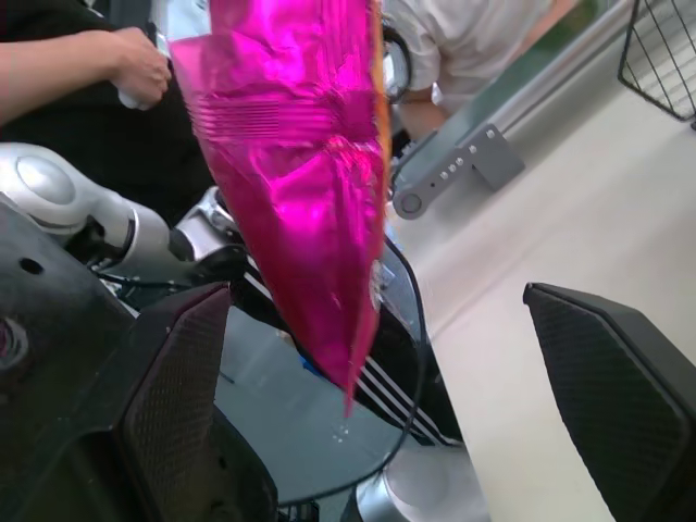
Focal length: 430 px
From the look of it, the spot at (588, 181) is 38 cm from the camera.
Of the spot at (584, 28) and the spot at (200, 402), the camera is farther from the spot at (584, 28).
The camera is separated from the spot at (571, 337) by 9 cm.
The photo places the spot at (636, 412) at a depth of 7 cm.
